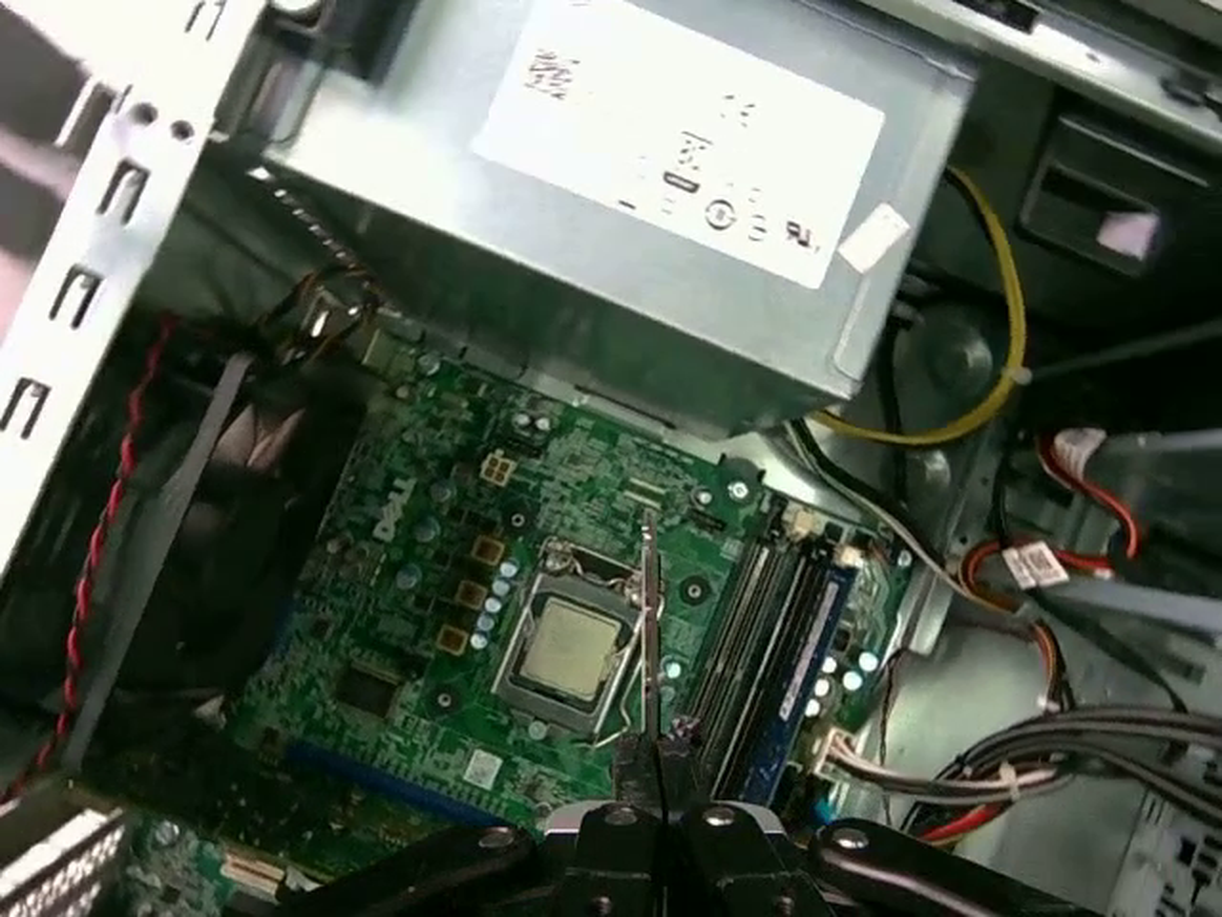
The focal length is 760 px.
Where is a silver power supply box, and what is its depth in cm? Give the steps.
Pixel: (631, 211)
Edges: (388, 70), (899, 267)
Size in the image = √((899 − 388)² + (267 − 70)²) = 548 px
Actual size ≈ 11.5 cm
Depth = focal length × actual size / size in the image = 760 × 11.5 / 548 = 15.9 cm
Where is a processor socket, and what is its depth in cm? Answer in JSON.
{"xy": [564, 650], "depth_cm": 28.9}
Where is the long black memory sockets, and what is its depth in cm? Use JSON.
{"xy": [747, 629], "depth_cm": 29.3}
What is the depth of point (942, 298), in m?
0.316
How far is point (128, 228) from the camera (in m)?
0.139
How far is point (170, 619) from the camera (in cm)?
17.5
